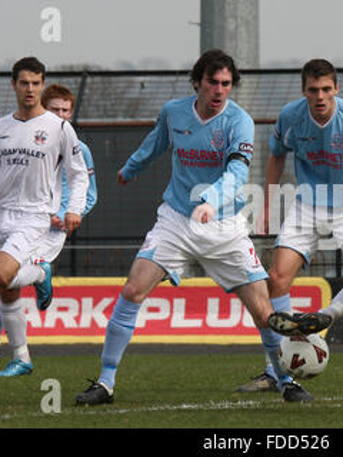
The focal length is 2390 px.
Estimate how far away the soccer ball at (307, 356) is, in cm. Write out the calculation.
Edge pixels: (279, 357), (329, 357)
Actual size ≈ 27.4 cm
Apparent size = 329 − 279 = 50 px
Distance from the camera = focal length × actual size / apparent size = 2390 × 27.4 / 50 = 1309.7 cm
